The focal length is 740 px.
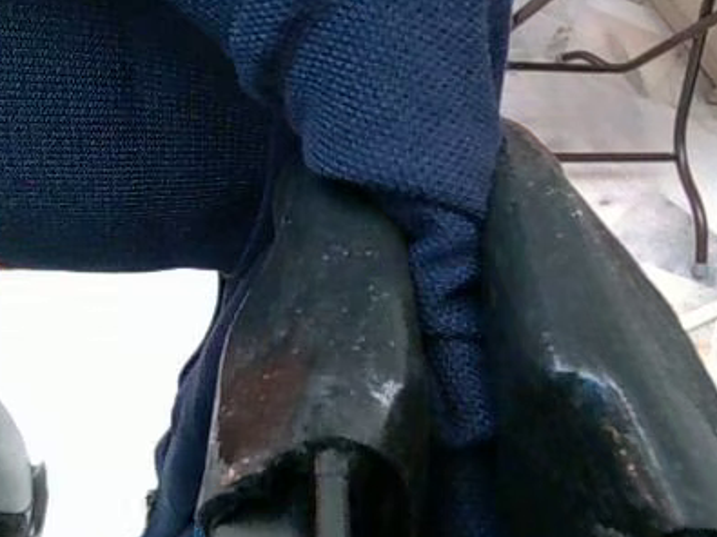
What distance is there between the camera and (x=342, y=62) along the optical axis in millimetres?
65

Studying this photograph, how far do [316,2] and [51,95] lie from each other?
0.048 metres

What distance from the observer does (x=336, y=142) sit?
0.066 metres

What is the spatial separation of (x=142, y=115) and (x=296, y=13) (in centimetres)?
4.1

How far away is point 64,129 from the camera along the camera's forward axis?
3.83 inches

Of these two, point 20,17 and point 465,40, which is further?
point 20,17

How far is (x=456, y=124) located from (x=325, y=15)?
1.6 cm

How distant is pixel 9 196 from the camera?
0.102 meters

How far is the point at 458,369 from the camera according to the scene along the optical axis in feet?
0.217

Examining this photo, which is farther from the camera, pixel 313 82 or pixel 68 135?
pixel 68 135

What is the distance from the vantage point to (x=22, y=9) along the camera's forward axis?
0.090 metres

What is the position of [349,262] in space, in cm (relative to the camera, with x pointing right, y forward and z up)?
(-0.1, 6.2, 0.1)

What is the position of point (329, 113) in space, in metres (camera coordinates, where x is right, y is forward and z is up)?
(-0.003, 0.066, 0.014)

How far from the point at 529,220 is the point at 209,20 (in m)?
0.037

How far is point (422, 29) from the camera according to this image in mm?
65

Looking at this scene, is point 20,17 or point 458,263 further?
point 20,17

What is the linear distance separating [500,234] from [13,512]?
0.541 m

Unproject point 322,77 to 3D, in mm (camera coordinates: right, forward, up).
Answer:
(-3, 65, 17)

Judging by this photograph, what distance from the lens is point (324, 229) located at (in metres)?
0.065

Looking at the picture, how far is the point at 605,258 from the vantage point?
65 mm
